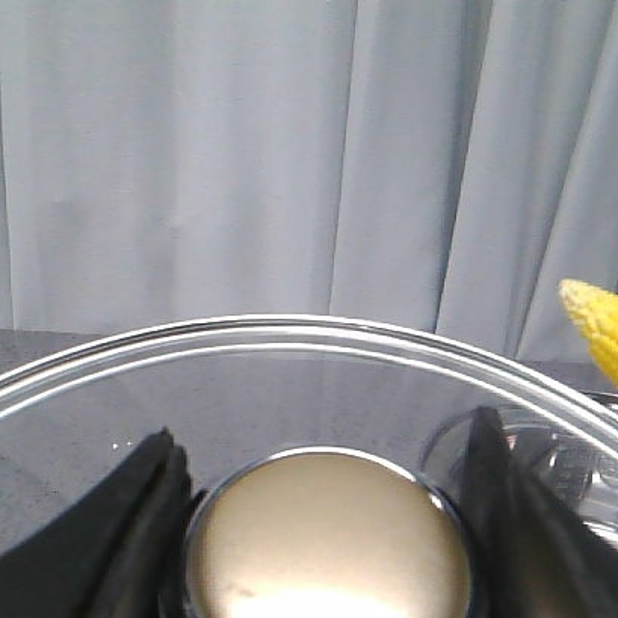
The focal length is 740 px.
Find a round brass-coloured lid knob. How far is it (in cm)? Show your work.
Location: (330, 577)
Endpoints: (190, 597), (464, 548)
Size in the image = √((464 − 190)² + (597 − 548)²) = 278 px
Actual size ≈ 3.7 cm
Distance = focal length × actual size ÷ size in the image = 740 × 3.7 ÷ 278 = 9.8 cm
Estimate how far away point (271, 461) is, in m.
0.110
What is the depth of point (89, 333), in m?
0.785
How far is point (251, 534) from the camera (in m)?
0.099
